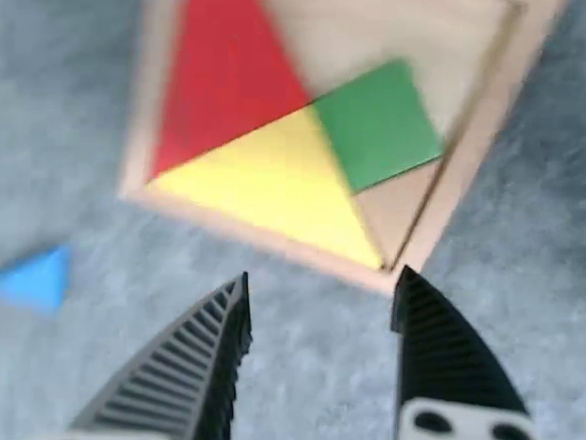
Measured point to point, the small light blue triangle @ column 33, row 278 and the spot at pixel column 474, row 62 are 19.9 centimetres apart.
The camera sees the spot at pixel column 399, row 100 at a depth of 15.1 centimetres.
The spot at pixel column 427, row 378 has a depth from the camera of 8.4 centimetres.
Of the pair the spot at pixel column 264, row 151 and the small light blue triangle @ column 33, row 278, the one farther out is the small light blue triangle @ column 33, row 278.
